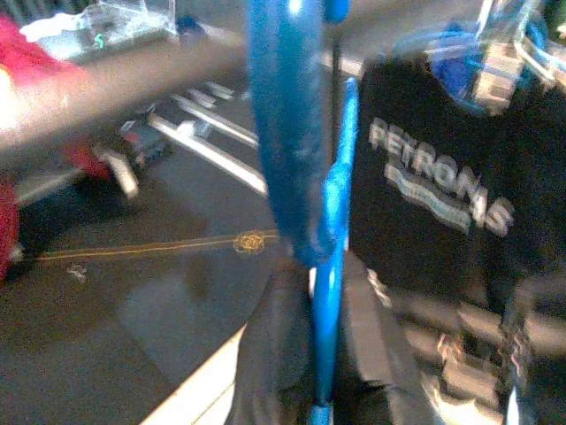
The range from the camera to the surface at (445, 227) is 57.1 cm.
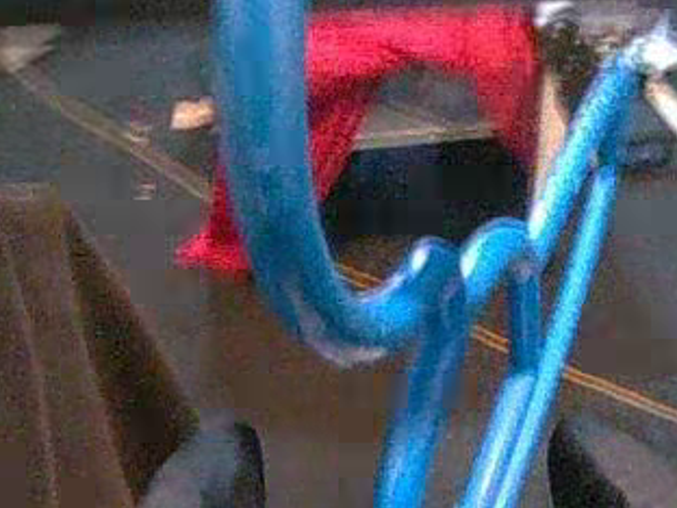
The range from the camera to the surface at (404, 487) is 9.4 cm.
